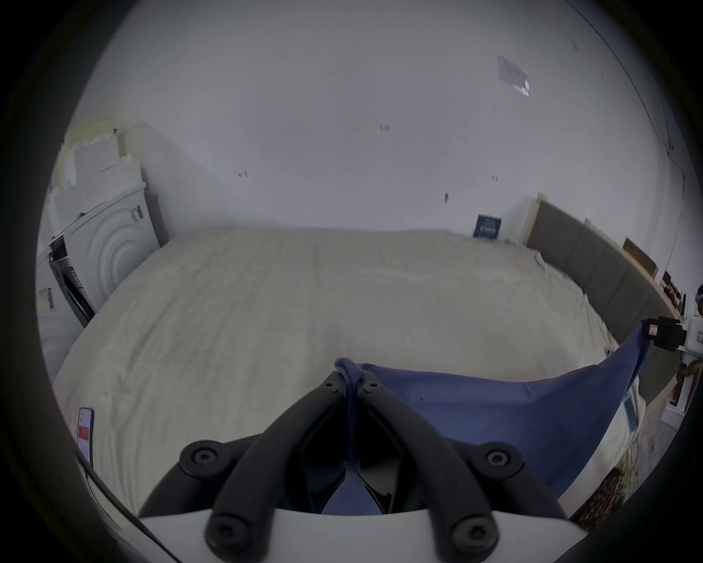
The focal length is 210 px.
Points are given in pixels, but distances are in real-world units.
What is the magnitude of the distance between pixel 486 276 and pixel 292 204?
87.0cm

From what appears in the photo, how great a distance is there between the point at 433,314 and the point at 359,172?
67.8 cm

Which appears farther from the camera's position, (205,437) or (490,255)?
(490,255)

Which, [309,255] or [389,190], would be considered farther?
[389,190]

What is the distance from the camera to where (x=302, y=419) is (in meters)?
0.07

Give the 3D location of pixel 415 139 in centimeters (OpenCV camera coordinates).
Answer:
(27.5, -62.2, 74.0)

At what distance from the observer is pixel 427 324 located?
468 millimetres

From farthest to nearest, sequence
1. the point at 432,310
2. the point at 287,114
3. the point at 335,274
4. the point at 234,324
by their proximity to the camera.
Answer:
the point at 287,114 > the point at 335,274 > the point at 432,310 > the point at 234,324

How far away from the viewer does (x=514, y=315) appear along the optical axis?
48.6 cm

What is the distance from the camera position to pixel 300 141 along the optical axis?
73.6 centimetres

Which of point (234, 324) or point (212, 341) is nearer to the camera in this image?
point (212, 341)

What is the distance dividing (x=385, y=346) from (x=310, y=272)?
324mm

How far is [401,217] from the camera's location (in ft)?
3.13

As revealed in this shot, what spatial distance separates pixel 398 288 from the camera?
572 millimetres

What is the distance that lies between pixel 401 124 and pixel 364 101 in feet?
0.61

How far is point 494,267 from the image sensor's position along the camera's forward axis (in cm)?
69.5

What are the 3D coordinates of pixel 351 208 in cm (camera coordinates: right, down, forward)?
(-0.3, -34.3, 92.3)

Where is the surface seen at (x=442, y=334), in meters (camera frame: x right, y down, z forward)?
(0.210, 0.123, 0.444)

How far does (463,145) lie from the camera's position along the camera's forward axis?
29.18 inches

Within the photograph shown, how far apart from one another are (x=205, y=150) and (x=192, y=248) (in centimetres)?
48.7

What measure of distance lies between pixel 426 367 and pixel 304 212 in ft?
2.73

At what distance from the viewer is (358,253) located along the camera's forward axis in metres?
0.72

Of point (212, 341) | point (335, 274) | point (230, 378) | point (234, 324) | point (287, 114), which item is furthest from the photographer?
point (287, 114)
